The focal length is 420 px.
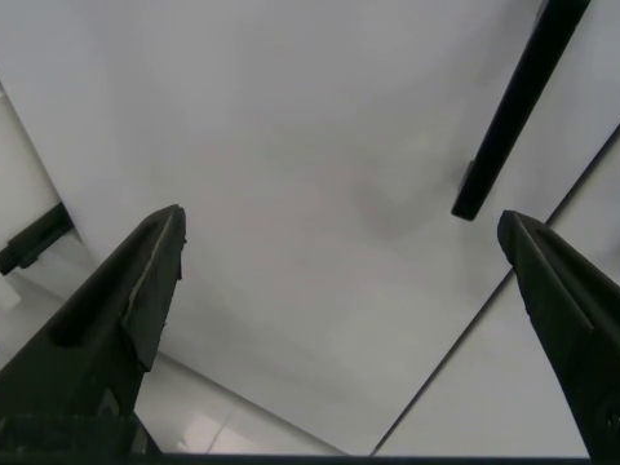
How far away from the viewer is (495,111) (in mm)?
189

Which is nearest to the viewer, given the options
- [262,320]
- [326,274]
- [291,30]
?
[291,30]

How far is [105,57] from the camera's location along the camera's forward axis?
0.28 m

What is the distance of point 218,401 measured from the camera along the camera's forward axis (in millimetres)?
620

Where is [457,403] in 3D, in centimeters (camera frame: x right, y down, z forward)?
(13.0, 15.1, 36.9)

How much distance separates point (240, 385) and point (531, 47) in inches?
22.08

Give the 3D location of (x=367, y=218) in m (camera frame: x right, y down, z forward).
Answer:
(0.037, -0.009, 0.274)

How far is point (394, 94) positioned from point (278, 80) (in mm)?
67

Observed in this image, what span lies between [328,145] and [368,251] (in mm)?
85

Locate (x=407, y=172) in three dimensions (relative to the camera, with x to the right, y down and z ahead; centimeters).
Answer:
(5.4, -3.4, 23.4)

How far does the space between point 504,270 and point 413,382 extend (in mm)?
177

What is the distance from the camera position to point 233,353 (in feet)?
1.79

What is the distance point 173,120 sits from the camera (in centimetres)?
29.3

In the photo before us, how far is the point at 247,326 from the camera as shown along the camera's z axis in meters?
0.47

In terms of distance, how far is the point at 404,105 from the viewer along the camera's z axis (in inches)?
8.16

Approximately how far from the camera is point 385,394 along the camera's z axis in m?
0.42

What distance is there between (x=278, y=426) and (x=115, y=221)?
0.35 m

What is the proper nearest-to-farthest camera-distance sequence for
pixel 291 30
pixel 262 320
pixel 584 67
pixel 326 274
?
1. pixel 584 67
2. pixel 291 30
3. pixel 326 274
4. pixel 262 320

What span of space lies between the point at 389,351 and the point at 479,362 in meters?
0.08

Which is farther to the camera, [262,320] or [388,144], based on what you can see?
[262,320]

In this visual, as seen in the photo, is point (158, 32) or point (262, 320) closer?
point (158, 32)

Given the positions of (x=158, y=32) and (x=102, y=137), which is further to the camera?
(x=102, y=137)

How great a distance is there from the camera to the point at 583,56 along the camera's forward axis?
0.518 feet
